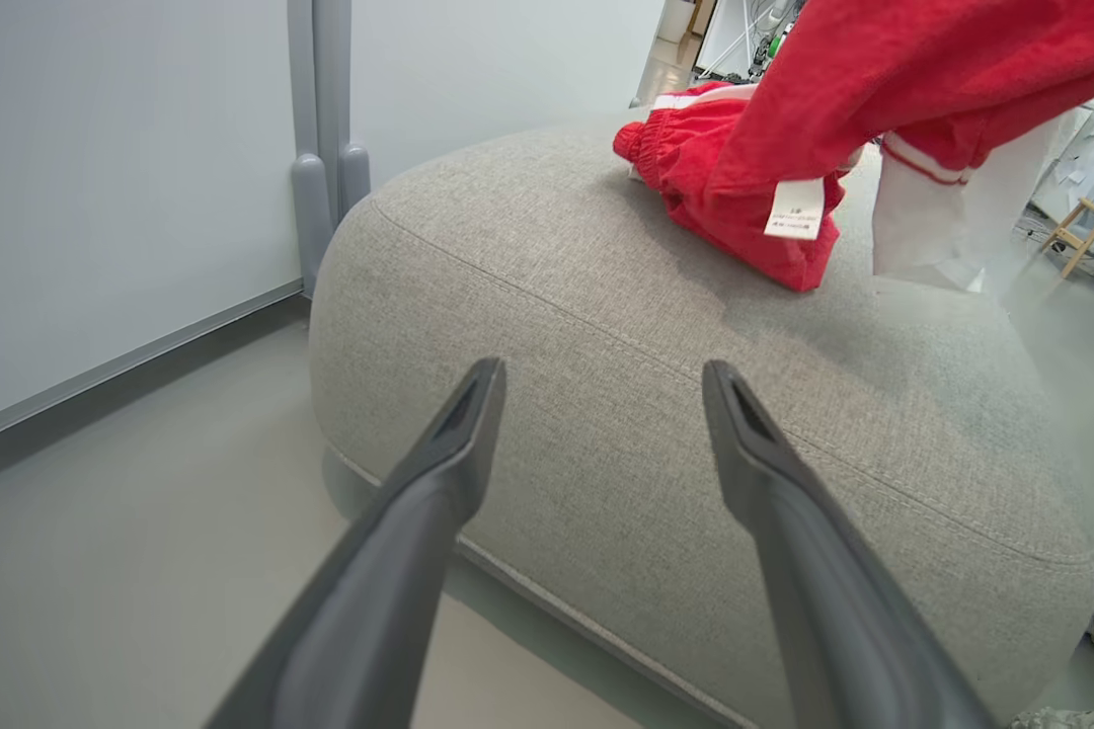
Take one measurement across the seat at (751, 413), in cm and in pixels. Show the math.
Actual size ≈ 50.1 cm
Edges: (396, 177), (1080, 633)
Size in pixels = √((1080 - 396)² + (633 - 177)²) = 822 px
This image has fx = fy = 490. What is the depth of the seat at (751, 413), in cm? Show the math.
Depth = focal length · actual size / size in pixels = 490 · 50.1 / 822 = 29.9 cm
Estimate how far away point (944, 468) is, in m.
0.26
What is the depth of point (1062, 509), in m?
0.26
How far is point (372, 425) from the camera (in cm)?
36.2
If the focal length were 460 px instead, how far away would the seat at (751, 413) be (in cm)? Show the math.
Depth = focal length · actual size / size in pixels = 460 · 50.1 / 822 = 28.0 cm
